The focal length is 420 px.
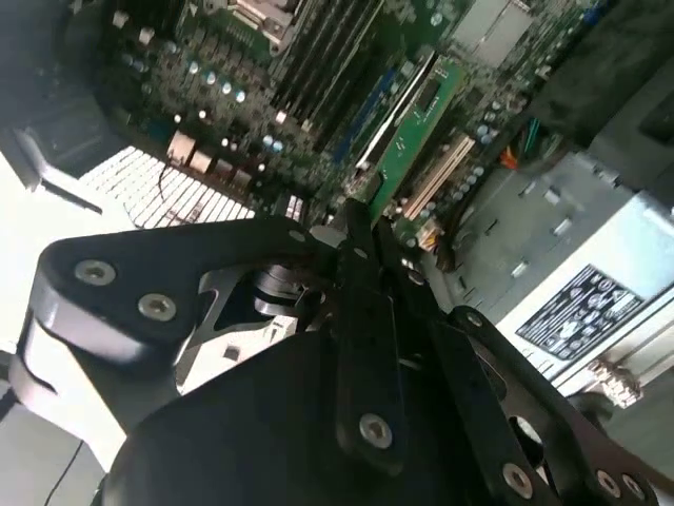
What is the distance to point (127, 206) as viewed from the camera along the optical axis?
25.2 centimetres

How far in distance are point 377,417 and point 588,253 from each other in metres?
0.227

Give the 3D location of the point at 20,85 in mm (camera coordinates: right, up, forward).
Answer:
(-193, 100, 252)

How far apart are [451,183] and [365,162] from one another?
112 mm

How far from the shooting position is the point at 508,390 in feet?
0.348

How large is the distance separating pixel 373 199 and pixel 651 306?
21.2 cm

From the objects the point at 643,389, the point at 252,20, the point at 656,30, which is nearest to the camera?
the point at 656,30

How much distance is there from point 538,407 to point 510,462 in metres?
0.034

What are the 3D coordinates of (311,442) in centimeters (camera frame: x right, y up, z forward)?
(-0.4, -3.1, 6.7)

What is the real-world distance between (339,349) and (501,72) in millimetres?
323

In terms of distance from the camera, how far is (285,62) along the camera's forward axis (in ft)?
1.080

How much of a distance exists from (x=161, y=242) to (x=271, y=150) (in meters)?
0.286

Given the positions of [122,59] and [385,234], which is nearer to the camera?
[385,234]

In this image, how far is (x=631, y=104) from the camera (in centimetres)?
22.6

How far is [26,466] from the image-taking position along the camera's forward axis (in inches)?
54.41

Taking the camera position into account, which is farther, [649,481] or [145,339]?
[649,481]

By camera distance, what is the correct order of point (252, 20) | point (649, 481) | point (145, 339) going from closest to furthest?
point (145, 339), point (649, 481), point (252, 20)

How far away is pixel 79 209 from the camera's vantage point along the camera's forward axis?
249mm

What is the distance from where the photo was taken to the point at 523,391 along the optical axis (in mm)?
103

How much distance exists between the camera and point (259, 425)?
0.066 m

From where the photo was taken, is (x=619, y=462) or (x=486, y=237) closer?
(x=619, y=462)

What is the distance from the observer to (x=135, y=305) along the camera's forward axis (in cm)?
7.2

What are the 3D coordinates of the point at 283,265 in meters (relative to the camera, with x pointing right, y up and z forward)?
(-0.013, -0.004, 0.109)
